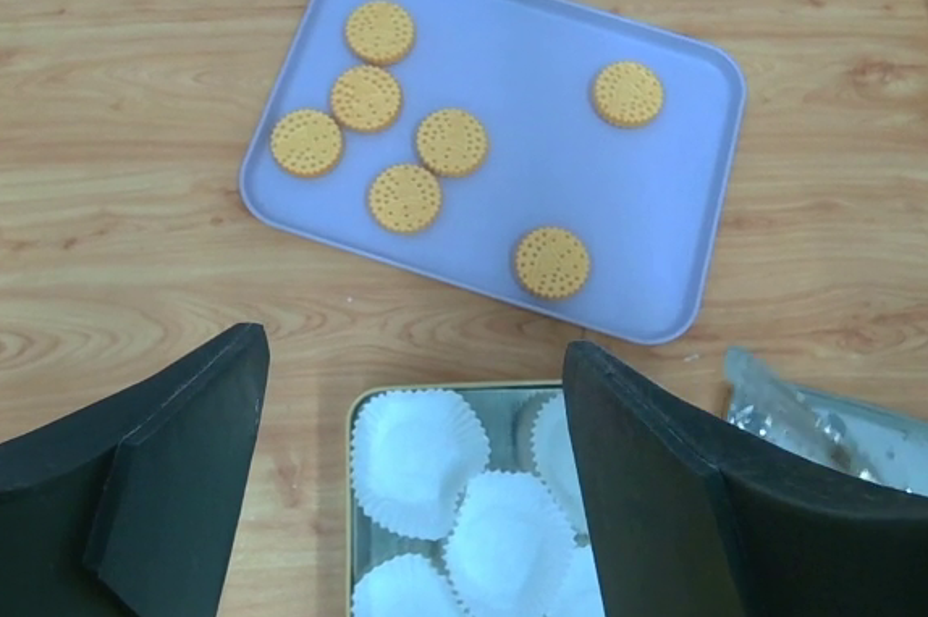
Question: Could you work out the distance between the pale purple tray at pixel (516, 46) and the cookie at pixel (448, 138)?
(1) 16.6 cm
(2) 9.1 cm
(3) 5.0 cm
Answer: 2

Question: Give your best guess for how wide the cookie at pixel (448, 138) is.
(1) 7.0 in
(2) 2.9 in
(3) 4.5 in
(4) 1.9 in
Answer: 4

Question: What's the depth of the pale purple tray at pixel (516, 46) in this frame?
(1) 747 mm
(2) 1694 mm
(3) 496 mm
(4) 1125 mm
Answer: 3

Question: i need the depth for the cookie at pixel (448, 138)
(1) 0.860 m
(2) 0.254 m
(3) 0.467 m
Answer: 3

